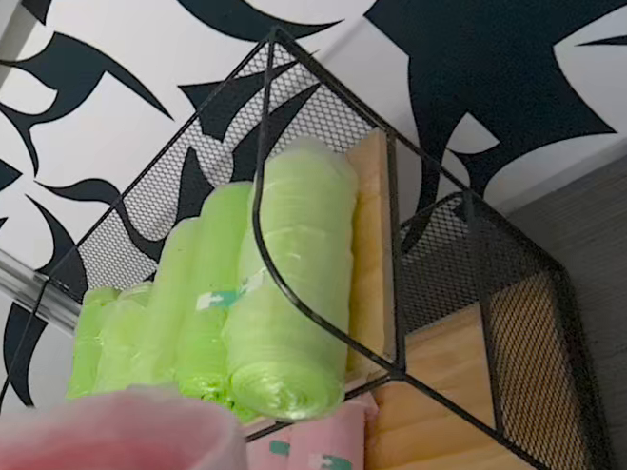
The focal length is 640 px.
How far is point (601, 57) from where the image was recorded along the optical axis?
0.51m

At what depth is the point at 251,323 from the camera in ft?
0.99

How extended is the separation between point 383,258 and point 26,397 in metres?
0.53

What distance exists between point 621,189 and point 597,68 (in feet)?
0.25

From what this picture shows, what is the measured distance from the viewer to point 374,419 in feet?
1.70

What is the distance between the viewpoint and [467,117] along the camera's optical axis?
0.55 m

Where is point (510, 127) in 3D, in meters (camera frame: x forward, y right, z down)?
(0.553, 0.131, -0.071)

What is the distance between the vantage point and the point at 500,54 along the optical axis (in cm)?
51.4

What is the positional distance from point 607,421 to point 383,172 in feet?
0.58

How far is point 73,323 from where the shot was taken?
2.513ft

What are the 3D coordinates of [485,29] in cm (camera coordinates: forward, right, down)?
(50.3, 10.3, -12.7)

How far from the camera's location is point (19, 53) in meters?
0.53

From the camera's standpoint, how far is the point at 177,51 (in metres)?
0.52

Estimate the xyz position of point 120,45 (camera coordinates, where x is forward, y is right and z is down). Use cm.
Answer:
(52.0, -15.9, -14.8)

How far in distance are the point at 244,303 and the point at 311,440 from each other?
20.5cm

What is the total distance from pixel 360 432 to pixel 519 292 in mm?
136

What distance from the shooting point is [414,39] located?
1.675 feet
